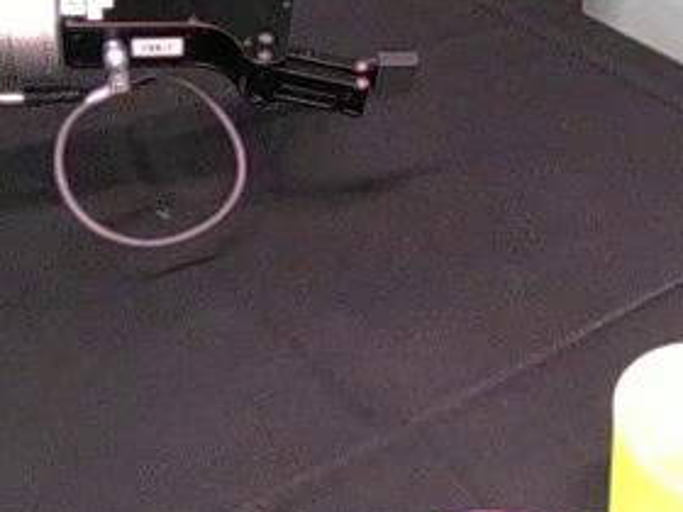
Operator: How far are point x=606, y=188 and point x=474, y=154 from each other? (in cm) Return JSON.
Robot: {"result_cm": 7.5}
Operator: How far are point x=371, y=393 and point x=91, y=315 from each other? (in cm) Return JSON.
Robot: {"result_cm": 12.9}
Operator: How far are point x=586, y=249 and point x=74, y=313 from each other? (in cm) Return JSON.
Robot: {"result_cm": 23.6}
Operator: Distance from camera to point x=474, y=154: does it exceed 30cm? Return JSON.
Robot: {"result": true}
